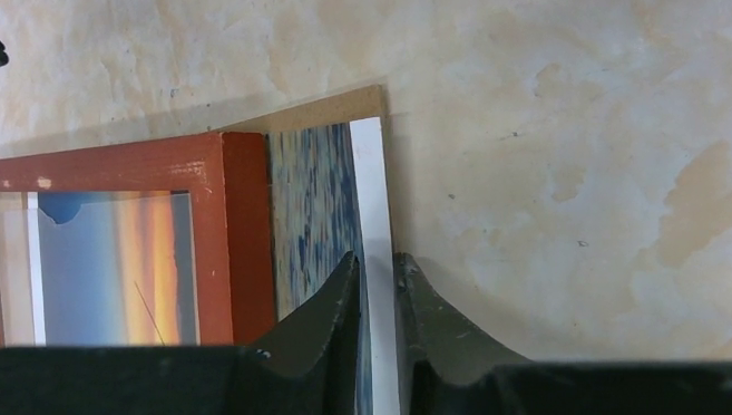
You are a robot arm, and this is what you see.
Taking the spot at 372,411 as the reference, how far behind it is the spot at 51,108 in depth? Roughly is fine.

144 mm.

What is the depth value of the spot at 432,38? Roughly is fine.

147 mm.

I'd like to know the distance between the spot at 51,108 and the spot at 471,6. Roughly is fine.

288 mm.

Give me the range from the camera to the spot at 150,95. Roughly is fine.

240 mm.

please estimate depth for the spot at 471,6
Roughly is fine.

139 mm.

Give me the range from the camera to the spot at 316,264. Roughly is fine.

178 mm.

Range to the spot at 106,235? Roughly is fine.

268 mm.

